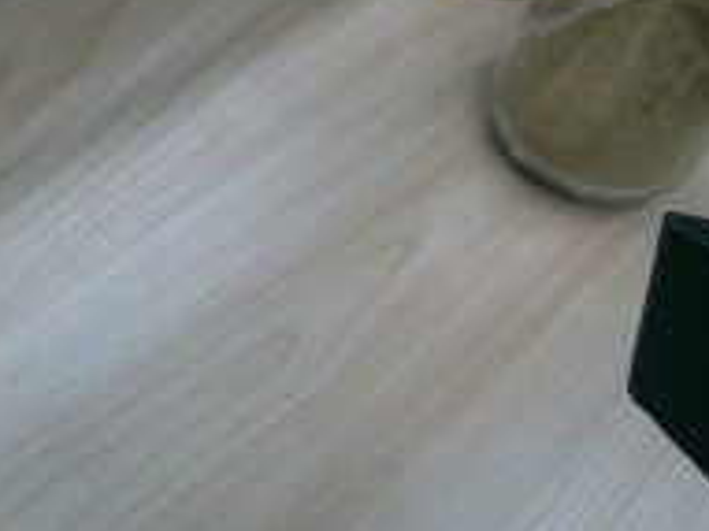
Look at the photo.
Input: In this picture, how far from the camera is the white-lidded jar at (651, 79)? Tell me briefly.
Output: Estimated at 26.0 cm.
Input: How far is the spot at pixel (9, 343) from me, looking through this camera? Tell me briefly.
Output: The camera is 22.0 cm from the spot at pixel (9, 343).
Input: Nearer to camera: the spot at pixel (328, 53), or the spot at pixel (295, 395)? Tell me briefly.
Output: The nearer one is the spot at pixel (295, 395).
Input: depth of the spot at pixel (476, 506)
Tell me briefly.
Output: 23.8 cm from the camera.
